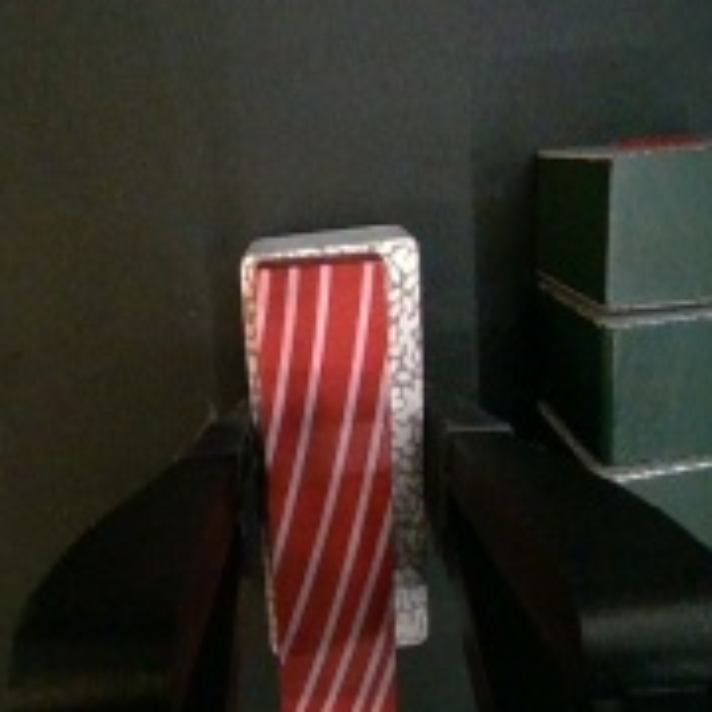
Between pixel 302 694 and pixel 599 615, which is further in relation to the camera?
pixel 302 694

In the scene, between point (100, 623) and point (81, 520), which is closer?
point (100, 623)

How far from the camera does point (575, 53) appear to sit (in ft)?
0.467

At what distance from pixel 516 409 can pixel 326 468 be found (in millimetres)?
55

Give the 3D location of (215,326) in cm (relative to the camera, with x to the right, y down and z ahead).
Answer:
(-3.3, -0.5, 14.3)

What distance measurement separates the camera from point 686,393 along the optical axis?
0.394 feet

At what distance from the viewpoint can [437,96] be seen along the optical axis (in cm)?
14.0

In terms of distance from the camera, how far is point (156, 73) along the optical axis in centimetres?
13.3

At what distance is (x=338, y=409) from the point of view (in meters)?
0.120

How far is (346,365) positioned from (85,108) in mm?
73

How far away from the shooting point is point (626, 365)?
0.118m

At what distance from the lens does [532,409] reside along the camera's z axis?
0.504ft

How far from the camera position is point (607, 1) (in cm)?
14.1

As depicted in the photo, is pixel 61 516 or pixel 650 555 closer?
pixel 650 555

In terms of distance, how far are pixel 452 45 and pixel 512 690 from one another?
9.9 cm

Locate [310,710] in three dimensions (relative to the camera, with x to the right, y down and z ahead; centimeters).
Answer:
(-1.0, 5.5, 13.0)

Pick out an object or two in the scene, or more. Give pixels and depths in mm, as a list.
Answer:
- dark green block (670, 294): 117 mm
- red-striped block (326, 445): 121 mm
